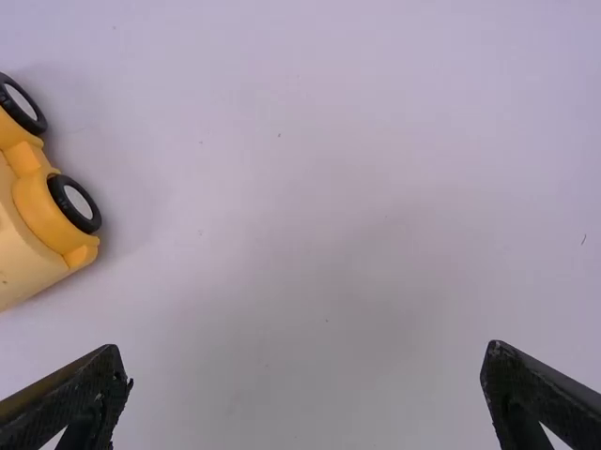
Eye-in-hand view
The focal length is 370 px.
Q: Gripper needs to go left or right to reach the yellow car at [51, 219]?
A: Left.
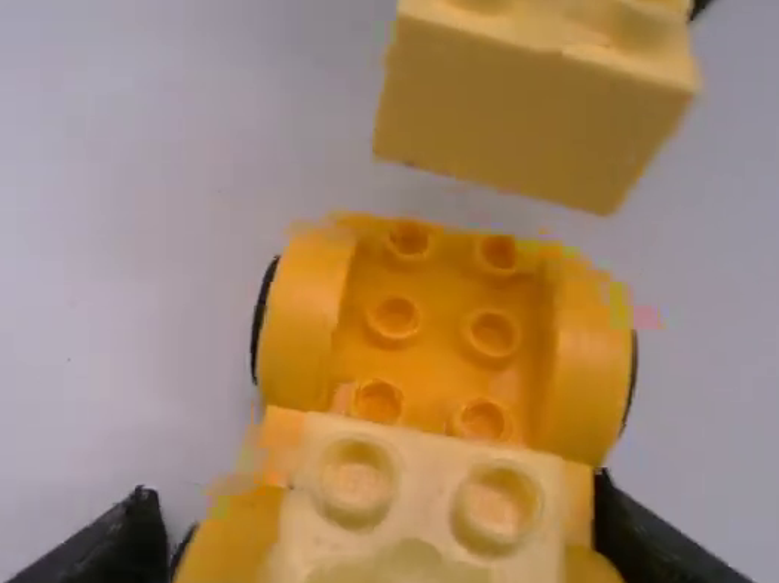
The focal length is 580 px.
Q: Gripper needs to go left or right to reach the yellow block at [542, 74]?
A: Right.
